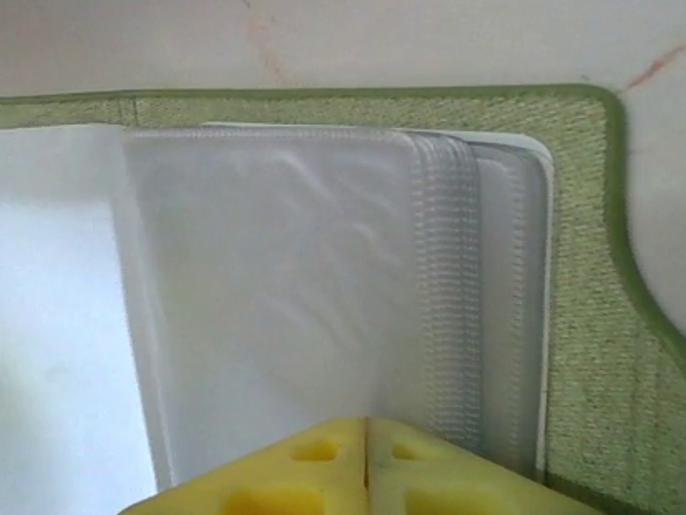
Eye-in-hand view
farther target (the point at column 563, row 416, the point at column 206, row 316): The point at column 206, row 316.
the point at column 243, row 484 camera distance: 7.4 centimeters.
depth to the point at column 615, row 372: 7.4 centimeters.
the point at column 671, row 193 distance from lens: 6.6 centimeters.
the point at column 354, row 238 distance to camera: 9.4 centimeters.
